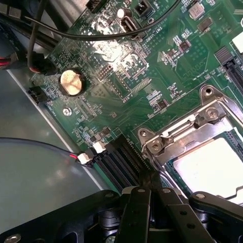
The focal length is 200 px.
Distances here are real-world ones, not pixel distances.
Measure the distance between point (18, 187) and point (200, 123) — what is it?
129 mm

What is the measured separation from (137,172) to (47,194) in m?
0.070

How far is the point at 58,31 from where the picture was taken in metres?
0.120

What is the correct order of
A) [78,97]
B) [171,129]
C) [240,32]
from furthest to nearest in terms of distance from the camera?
[78,97]
[171,129]
[240,32]

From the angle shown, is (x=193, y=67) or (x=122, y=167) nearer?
(x=193, y=67)

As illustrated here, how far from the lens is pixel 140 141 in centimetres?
15.8

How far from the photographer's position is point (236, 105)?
4.78 inches

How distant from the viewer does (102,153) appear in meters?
0.159

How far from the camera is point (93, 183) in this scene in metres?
0.181

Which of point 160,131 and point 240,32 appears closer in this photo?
point 240,32

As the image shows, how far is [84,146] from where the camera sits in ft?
0.604

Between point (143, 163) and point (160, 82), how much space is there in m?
0.067

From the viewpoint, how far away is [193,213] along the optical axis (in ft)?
0.269

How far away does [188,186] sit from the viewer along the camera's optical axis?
0.480 ft

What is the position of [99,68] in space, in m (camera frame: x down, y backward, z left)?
(-0.040, -0.153, 0.017)

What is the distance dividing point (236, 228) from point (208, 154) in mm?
59

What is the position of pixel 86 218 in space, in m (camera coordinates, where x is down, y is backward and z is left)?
(0.043, -0.089, 0.016)
